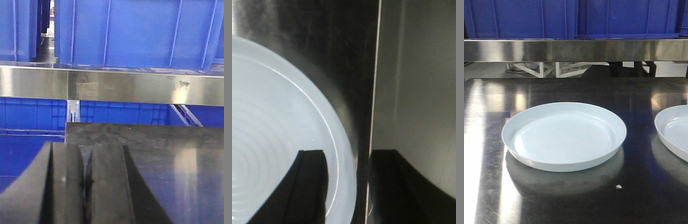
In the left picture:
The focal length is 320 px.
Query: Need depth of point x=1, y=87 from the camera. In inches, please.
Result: Estimated at 21.5 inches.
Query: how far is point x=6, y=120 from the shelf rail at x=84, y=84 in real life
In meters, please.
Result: About 1.040 meters apart.
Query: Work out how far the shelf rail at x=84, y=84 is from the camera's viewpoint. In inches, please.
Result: Approximately 21.5 inches.
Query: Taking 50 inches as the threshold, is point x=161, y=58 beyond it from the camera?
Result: No
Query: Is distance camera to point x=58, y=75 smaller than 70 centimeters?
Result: Yes
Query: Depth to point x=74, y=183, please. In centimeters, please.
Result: About 9.5 centimeters.
